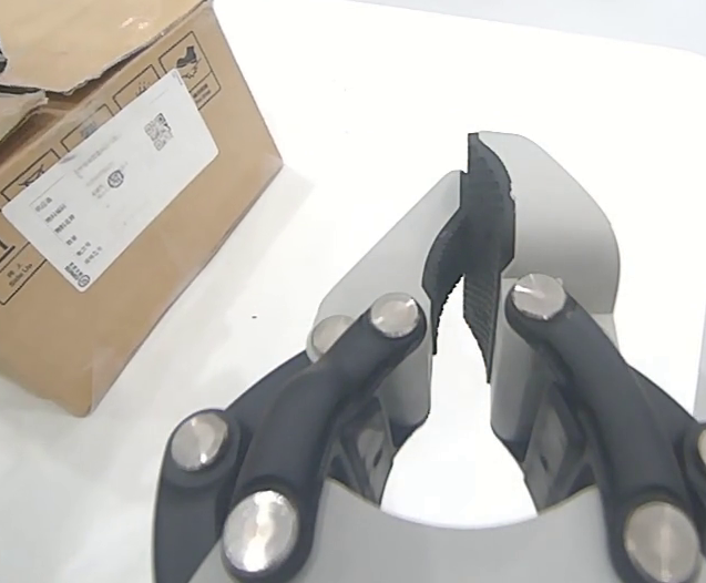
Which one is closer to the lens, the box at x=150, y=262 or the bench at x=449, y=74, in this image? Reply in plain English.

I'd say the box.

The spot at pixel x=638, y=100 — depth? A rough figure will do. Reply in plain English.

Close to 428 millimetres.

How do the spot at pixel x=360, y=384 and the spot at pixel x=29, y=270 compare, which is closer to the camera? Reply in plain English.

That would be the spot at pixel x=360, y=384.

